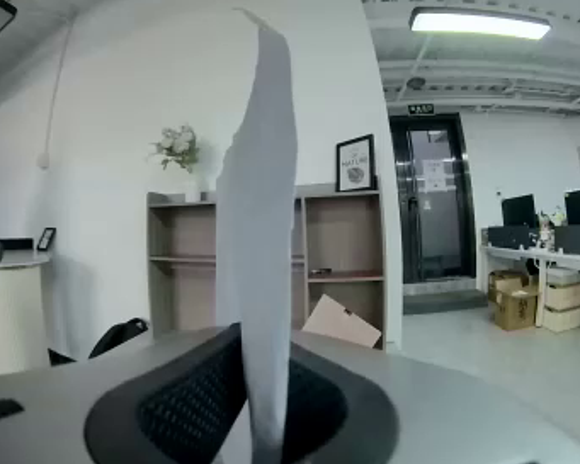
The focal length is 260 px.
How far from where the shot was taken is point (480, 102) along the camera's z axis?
11.237ft

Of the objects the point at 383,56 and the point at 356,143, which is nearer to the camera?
the point at 356,143

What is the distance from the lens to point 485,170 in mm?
3752

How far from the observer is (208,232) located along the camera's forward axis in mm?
1075

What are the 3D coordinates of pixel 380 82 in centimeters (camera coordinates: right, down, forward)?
(41.0, -63.0, 99.2)

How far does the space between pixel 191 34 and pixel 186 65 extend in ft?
0.69

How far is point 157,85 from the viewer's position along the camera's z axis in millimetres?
1109

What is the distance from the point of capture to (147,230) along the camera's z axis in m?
0.96

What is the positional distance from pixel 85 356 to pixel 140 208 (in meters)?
0.99

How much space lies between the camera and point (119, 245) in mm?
1146

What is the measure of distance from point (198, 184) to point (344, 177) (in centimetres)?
59.6

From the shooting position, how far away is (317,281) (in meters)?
0.90

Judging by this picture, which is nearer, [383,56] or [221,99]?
[221,99]

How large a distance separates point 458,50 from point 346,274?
3146mm

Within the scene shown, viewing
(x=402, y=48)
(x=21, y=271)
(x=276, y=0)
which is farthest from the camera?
(x=402, y=48)

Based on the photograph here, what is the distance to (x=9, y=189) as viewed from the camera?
1.28 metres

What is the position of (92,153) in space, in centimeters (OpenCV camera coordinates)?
(-112.5, -42.9, 116.4)

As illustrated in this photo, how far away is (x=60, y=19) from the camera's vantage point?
3.947ft

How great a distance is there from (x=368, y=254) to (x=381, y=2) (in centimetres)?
227.9

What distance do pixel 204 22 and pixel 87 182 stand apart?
1.14 metres

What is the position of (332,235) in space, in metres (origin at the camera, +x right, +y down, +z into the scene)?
(0.166, 0.015, 1.019)

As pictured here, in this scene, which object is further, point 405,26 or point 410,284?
point 410,284

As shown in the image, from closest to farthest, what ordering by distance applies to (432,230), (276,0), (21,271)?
1. (21,271)
2. (276,0)
3. (432,230)
